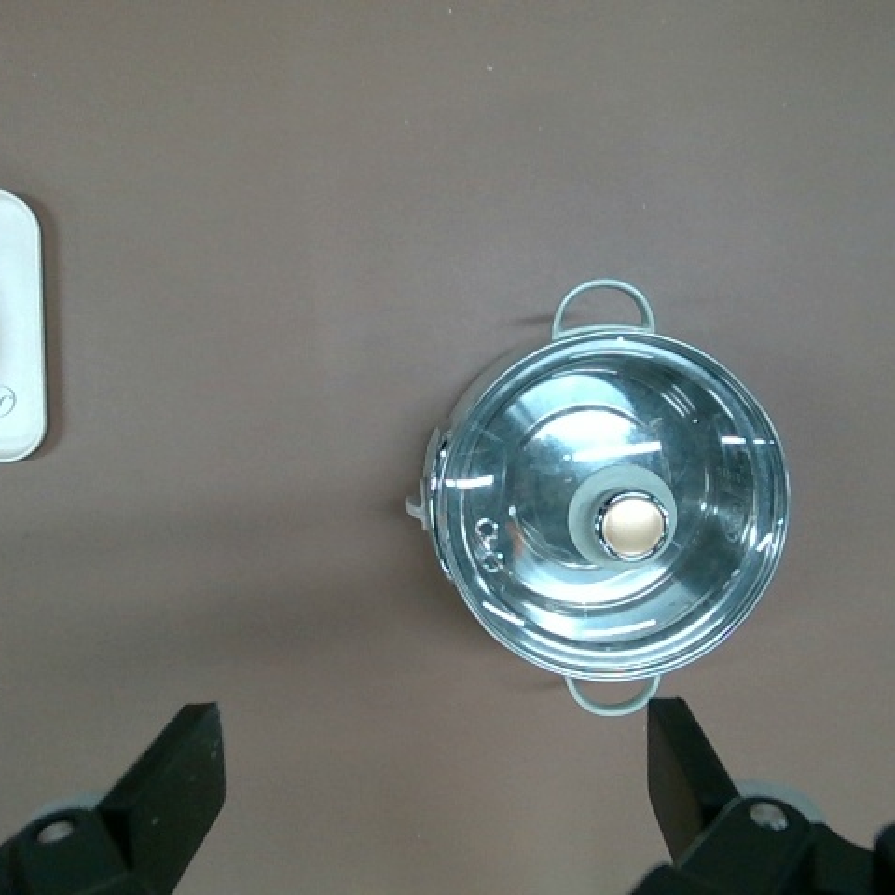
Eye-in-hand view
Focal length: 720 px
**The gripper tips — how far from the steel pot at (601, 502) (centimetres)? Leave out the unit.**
29.7

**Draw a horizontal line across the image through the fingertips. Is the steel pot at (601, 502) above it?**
yes

